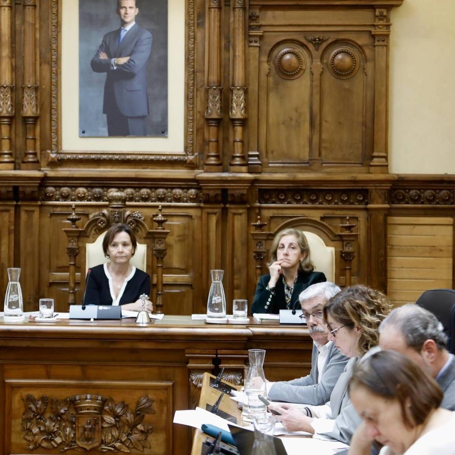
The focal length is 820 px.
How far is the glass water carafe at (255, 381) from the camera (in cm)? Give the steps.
Opposite edges: (257, 348), (252, 421)
True size ≈ 26.2 cm
Apparent size = √((257 − 252)² + (421 − 348)²) = 73 px
Distance = focal length × true size ÷ apparent size = 820 × 26.2 ÷ 73 = 294.3 cm
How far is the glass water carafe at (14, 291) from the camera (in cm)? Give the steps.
Opposite edges: (12, 267), (13, 320)
True size ≈ 28.3 cm
Apparent size = √((13 − 12)² + (320 − 267)²) = 53 px
Distance = focal length × true size ÷ apparent size = 820 × 28.3 ÷ 53 = 437.8 cm
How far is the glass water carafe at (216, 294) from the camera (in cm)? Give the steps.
Opposite edges: (216, 269), (216, 318)
True size ≈ 25.7 cm
Apparent size = 318 − 269 = 49 px
Distance = focal length × true size ÷ apparent size = 820 × 25.7 ÷ 49 = 430.1 cm
